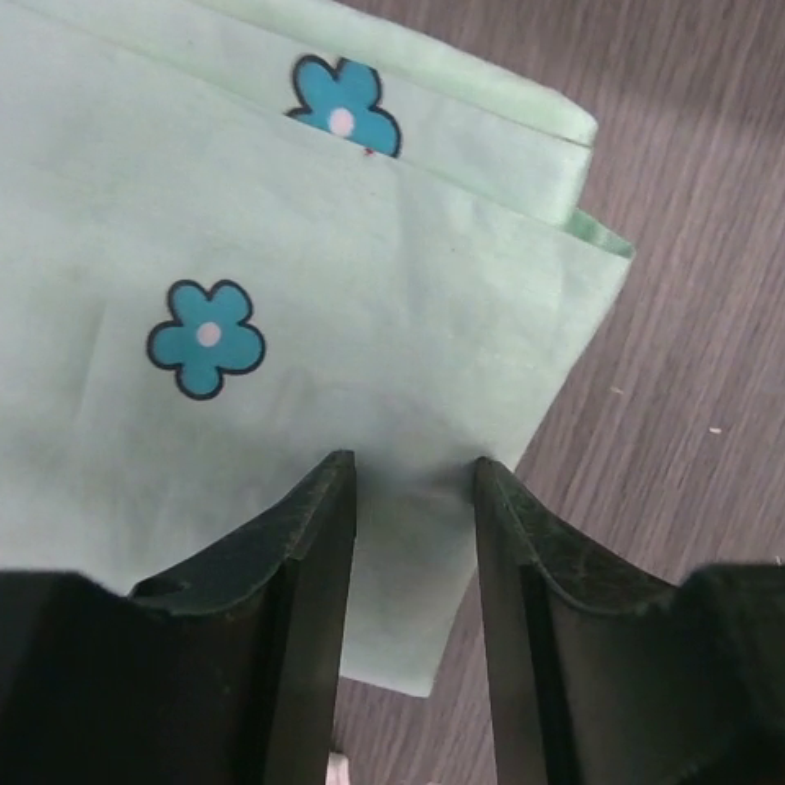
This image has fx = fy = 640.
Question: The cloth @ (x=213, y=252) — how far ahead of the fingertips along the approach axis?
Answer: Around 28 mm to go.

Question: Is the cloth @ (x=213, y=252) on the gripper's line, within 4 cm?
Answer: no

